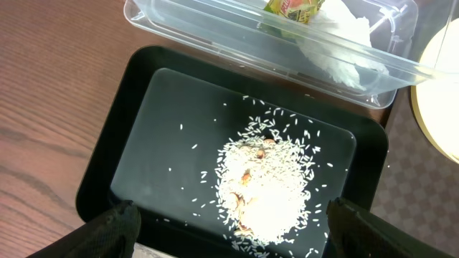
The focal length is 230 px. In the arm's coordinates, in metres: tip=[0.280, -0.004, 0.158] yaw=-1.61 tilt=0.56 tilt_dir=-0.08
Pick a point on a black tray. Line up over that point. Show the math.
Black tray: at (190, 86)
Spot straight below the gripper: (226, 175)
Error right in the picture ≈ -0.042 m
Error up in the picture ≈ 0.100 m
Picture right, in the arm's axes = (cos(yaw), sin(yaw)) = (cos(-1.61), sin(-1.61)) = (-0.039, -0.999)
Picture up, in the arm's axes = (-sin(yaw), cos(yaw)) = (0.999, -0.039)
Move = error right · picture right + error up · picture up = -0.042 · (-0.039, -0.999) + 0.100 · (0.999, -0.039) = (0.102, 0.038) m
Target = tip + move = (0.280, -0.004) + (0.102, 0.038) = (0.382, 0.034) m
Length of the move = √(0.102² + 0.038²) = 0.109 m
Lined up before moving (within 0.02 m)? 0.109 ≥ 0.02, so no
